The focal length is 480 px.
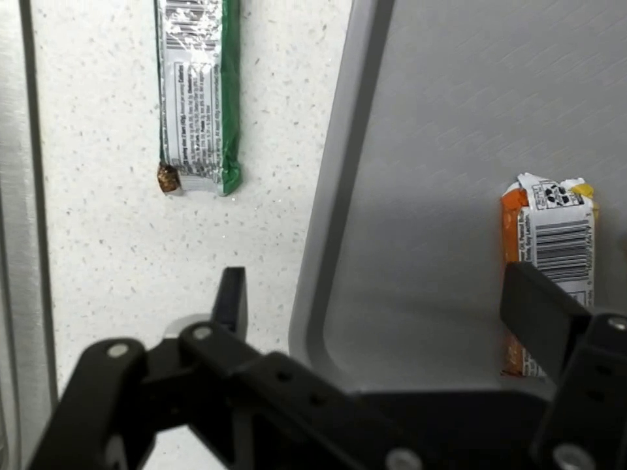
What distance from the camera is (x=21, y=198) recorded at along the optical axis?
0.964 ft

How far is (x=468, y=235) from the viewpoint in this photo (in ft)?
0.91

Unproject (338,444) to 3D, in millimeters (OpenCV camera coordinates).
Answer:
(4, 32, 73)

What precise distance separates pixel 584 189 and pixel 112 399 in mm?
244

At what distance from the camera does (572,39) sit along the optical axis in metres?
0.24

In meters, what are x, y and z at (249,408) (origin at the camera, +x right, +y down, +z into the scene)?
(-0.013, 0.034, 0.092)

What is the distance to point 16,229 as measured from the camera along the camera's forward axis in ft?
0.99

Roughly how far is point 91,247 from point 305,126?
0.524ft

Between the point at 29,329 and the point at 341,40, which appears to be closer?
the point at 341,40

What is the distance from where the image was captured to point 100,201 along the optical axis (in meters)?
0.29

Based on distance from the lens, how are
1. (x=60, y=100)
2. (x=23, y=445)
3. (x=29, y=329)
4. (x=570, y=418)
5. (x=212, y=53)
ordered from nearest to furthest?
(x=570, y=418), (x=212, y=53), (x=60, y=100), (x=29, y=329), (x=23, y=445)

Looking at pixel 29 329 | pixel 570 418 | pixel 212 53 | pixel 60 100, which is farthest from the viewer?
pixel 29 329

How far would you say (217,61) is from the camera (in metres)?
0.24

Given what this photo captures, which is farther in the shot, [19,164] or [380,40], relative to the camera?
[19,164]

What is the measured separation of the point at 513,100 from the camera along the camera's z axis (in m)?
0.25

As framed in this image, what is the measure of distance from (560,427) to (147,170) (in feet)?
0.84

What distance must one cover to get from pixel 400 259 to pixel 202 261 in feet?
0.40

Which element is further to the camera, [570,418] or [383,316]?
[383,316]

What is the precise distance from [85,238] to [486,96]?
0.25m

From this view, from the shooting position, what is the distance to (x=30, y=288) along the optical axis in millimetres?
313

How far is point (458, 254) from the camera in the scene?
0.920 ft

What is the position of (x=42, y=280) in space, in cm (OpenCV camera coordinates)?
(-18.2, 3.1, 31.0)

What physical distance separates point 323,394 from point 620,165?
243 millimetres
